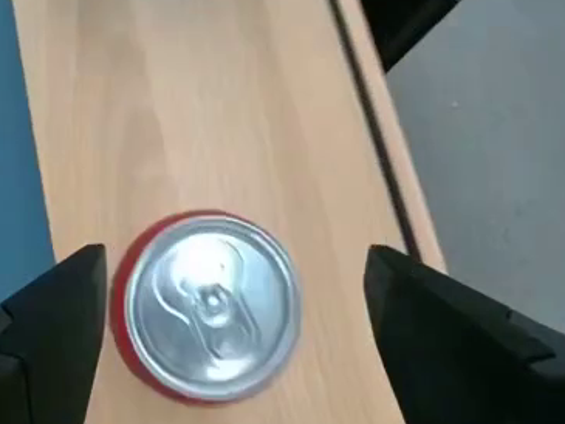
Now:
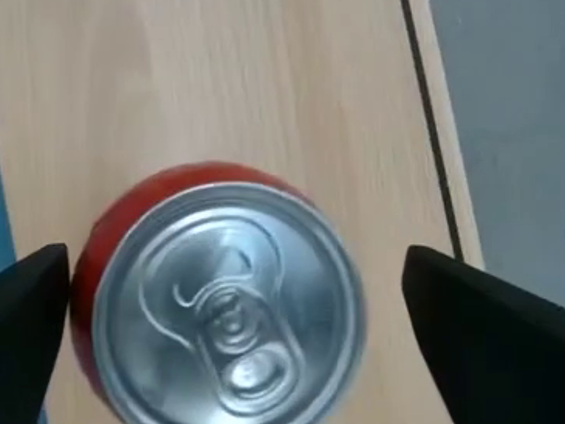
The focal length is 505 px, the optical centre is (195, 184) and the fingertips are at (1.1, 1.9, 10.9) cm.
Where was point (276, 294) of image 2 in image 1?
[242, 284]
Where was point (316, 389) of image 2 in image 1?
[271, 345]
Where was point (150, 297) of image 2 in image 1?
[162, 290]
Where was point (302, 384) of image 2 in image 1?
[262, 342]
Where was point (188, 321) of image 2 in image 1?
[186, 305]
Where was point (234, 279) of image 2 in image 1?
[215, 279]
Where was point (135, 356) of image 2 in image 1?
[153, 330]
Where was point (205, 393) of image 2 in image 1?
[199, 354]
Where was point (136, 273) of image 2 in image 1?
[154, 272]
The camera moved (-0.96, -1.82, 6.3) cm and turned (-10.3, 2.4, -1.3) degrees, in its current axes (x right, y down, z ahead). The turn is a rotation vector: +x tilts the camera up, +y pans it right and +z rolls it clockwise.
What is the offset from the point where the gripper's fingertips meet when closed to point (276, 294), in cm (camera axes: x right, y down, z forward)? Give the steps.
Match in image 1: (242, 284)
Lens distortion: small
With the camera's turn undone = (242, 284) rotated by (10.3, -2.4, 1.3) degrees = (219, 193)
Shift in y = 193 - 294 = -101 px
Pixels from centre = 193 - 184 = 9 px
Depth = (focal length * move down - pixels from centre * move ahead) / shift = (505 * (-1.82) - 9 * 6.3) / (-101) = (-919.1 - 56.7) / (-101) = -975.8 / (-101) = 9.7 cm
Right of the camera = (x - centre x) * depth / focal length = (276 - 195) * 9.7 / 505 = 1.6 cm
Down from the camera = (y - centre y) * depth / focal length = (294 - 184) * 9.7 / 505 = 2.1 cm
From the fingertips = (right, down, depth) - fingertips = (1.6, 2.1, 9.7) - (1.1, 1.9, 10.9) = (0.5, 0.2, -1.2) cm
Between the fingers? yes
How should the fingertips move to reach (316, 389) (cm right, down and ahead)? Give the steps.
Match in image 1: (271, 345)
Lens distortion: small
With the camera's turn undone = (271, 345) rotated by (10.3, -2.4, 1.3) degrees = (244, 250)
Shift in y = 250 - 389 = -139 px
Pixels from centre = 250 - 184 = 66 px
Depth = (focal length * move down - pixels from centre * move ahead) / shift = (505 * (-1.82) - 66 * 6.3) / (-139) = (-919.1 - 415.8) / (-139) = -1334.9 / (-139) = 9.6 cm
Right of the camera = (x - centre x) * depth / focal length = (316 - 195) * 9.6 / 505 = 2.3 cm
Down from the camera = (y - centre y) * depth / focal length = (389 - 184) * 9.6 / 505 = 3.9 cm
From the fingertips = (right, down, depth) - fingertips = (2.3, 3.9, 9.6) - (1.1, 1.9, 10.9) = (1.2, 2.0, -1.3) cm
Between the fingers? maybe
